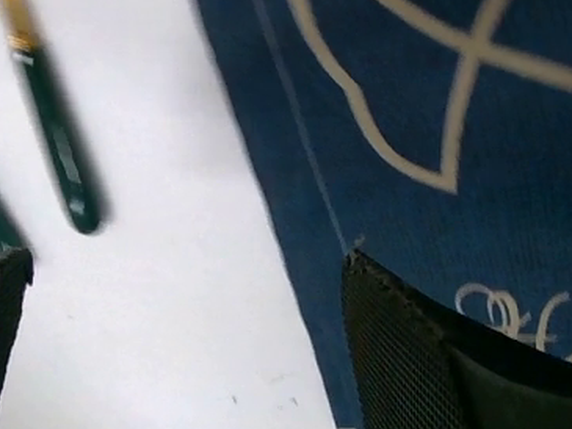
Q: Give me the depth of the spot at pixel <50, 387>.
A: 353 millimeters
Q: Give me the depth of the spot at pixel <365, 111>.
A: 197 millimeters
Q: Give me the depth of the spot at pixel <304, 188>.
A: 220 millimeters
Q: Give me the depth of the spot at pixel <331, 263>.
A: 236 millimeters
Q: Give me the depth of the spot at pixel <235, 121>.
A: 212 millimeters
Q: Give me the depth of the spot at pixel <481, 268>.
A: 219 millimeters
